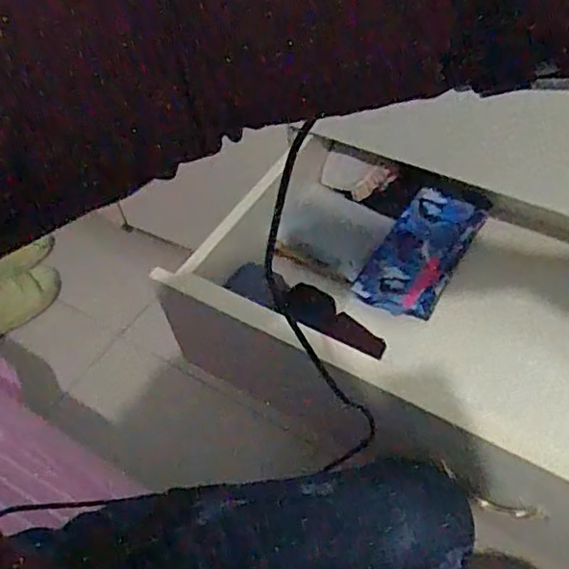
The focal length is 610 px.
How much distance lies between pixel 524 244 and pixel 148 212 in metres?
0.854

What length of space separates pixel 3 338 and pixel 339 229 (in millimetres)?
821

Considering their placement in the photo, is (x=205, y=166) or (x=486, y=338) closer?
(x=486, y=338)

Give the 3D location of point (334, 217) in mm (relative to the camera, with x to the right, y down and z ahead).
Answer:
(79, -105, 952)

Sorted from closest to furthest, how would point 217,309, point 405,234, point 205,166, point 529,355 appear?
point 217,309
point 529,355
point 405,234
point 205,166

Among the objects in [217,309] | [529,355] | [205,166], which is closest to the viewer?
[217,309]

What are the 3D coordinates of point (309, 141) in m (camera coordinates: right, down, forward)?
(0.038, -0.213, 0.907)

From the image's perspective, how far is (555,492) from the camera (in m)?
0.939

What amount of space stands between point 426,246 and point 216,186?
624mm

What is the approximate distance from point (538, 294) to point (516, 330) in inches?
2.69

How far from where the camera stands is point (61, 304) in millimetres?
1352

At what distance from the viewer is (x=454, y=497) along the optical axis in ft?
2.080

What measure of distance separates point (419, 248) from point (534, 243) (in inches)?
6.96

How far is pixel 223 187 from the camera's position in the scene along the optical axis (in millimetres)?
1364

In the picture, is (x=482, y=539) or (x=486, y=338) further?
(x=482, y=539)

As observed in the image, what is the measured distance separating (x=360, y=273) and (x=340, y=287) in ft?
0.116

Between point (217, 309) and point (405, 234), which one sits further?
point (405, 234)

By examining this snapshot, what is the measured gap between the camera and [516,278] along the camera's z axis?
2.873 ft

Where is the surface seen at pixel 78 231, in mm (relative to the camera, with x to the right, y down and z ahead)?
(-489, -127, 1439)

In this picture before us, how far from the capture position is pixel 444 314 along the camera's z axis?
0.843 m

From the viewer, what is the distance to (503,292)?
0.863 m

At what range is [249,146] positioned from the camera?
123.3 centimetres

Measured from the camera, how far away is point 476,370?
2.647 feet
